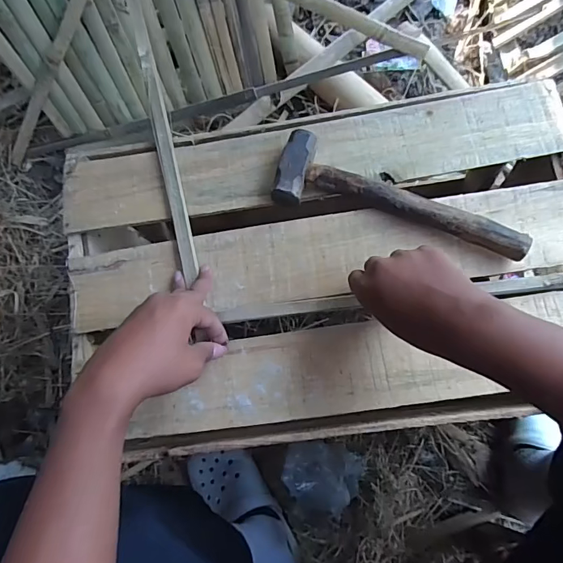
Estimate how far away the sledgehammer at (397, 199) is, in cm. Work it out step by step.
Edges: (274, 179), (533, 241)
True span across the line of sight ≈ 28.7 cm
Span in pixels = √((533 - 274)² + (241 - 179)²) = 266 px
Focal length ≈ 420 px
Depth = focal length × true span / span in pixels = 420 × 28.7 / 266 = 45.3 cm
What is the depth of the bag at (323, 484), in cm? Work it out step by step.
Edges: (281, 476), (363, 475)
True span across the line of sight ≈ 13.3 cm
Span in pixels = √((363 - 281)² + (476 - 475)²) = 82 px
Depth = focal length × true span / span in pixels = 420 × 13.3 / 82 = 68.1 cm
